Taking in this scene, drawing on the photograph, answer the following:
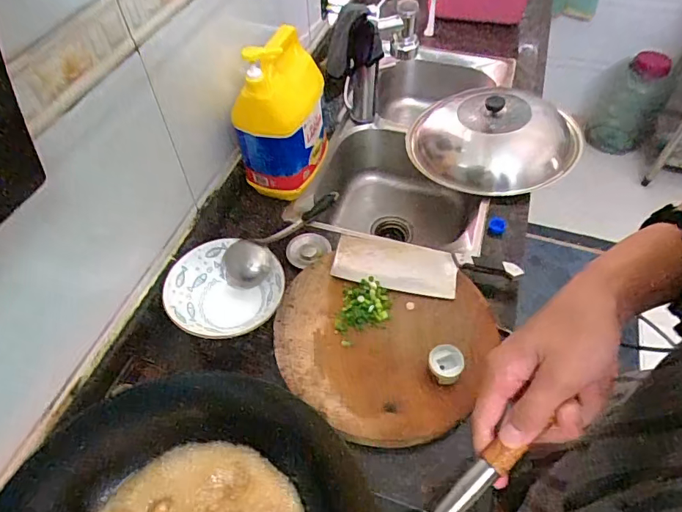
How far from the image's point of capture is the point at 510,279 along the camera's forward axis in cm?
79.9

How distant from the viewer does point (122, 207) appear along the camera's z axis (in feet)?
2.377

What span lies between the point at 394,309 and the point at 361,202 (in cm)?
58.6

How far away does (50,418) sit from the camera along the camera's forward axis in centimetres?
64.5

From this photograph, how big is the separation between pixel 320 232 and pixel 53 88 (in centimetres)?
50.6

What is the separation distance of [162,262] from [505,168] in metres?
0.742

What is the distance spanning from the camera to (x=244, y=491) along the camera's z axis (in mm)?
538

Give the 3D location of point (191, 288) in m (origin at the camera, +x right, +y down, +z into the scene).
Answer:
(-0.257, 0.056, 0.795)

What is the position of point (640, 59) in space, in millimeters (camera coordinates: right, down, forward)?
(1401, -917, 2171)

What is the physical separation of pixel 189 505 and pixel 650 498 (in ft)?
1.496

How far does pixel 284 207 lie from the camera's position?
965mm

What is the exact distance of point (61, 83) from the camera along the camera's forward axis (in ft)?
1.699

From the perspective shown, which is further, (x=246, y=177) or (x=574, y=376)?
(x=246, y=177)

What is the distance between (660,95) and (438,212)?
1816 mm

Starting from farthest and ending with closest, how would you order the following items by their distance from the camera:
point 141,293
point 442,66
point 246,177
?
point 442,66 > point 246,177 > point 141,293

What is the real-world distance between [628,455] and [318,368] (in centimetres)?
42.6

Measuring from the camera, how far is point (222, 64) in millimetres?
856

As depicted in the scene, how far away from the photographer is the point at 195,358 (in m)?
0.760

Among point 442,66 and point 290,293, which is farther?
point 442,66

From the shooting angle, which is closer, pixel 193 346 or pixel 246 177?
pixel 193 346

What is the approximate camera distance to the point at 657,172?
7.094ft

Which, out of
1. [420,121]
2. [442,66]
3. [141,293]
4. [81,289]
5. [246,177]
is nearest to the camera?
[81,289]

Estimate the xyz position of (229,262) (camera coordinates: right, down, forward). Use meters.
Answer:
(-0.189, 0.012, 0.791)
